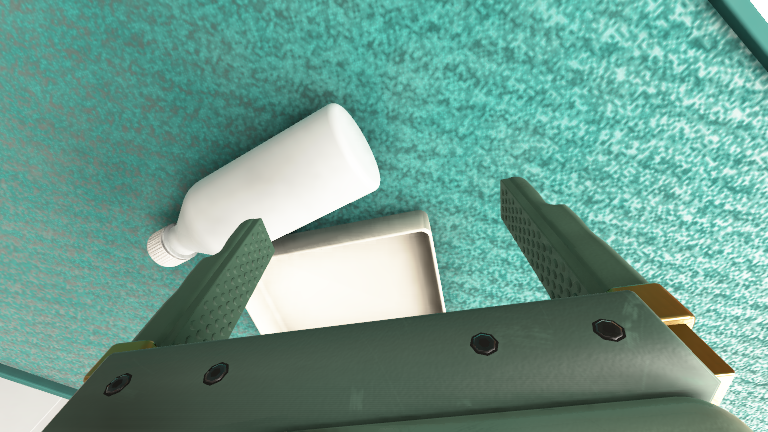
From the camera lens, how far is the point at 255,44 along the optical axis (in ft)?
0.735

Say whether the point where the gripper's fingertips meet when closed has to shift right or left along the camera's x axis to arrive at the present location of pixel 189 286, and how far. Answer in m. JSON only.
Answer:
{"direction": "left", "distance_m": 0.066}

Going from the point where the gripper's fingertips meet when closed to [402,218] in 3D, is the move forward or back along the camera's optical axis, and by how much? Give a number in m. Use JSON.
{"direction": "forward", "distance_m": 0.121}

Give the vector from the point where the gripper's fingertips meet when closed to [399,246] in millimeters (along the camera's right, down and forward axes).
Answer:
(16, 28, 147)

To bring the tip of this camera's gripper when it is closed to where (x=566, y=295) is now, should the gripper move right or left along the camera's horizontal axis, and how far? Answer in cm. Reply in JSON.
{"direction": "right", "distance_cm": 5.3}

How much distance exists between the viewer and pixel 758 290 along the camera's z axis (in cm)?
32.1

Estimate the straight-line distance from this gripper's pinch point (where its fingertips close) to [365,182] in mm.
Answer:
60

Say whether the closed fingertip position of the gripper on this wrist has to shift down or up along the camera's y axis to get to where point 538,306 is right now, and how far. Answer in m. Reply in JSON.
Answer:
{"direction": "down", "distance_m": 0.017}

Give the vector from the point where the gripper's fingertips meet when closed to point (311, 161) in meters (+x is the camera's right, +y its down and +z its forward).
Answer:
(-0.043, -0.034, 0.045)

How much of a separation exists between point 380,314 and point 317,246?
122 millimetres

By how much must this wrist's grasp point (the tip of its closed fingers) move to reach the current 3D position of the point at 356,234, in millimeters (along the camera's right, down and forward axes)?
(-21, 15, 114)

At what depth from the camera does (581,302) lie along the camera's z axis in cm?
6.0

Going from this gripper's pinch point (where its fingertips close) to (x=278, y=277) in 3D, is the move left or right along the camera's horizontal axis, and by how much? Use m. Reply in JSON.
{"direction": "left", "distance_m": 0.103}

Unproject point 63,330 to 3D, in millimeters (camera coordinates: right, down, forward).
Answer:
(-364, 130, 366)

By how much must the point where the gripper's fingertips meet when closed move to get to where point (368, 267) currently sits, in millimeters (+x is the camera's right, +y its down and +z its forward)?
(-13, 49, 159)

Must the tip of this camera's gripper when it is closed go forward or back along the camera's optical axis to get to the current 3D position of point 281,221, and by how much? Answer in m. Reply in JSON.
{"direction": "forward", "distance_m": 0.068}

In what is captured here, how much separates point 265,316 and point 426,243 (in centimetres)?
17.7

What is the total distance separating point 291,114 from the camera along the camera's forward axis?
0.246 metres

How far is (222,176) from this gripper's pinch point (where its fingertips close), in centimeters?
13.1

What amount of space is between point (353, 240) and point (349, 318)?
0.124 meters
